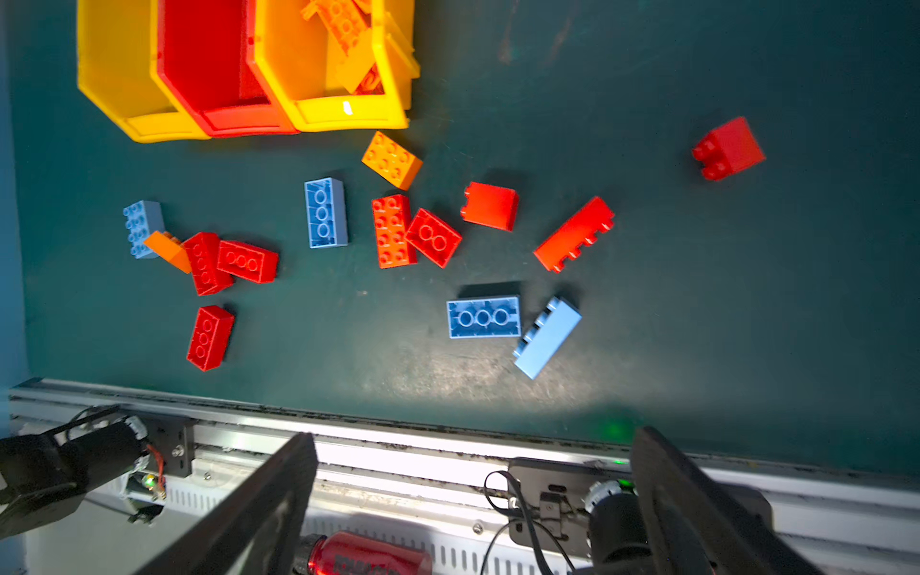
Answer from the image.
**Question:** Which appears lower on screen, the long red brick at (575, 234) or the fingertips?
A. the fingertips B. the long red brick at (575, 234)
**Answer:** A

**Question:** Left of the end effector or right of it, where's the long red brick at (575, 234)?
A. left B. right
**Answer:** B

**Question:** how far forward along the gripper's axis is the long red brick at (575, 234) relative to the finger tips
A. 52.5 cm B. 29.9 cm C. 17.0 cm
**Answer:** C

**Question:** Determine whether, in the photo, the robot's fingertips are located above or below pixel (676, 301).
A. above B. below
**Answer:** B

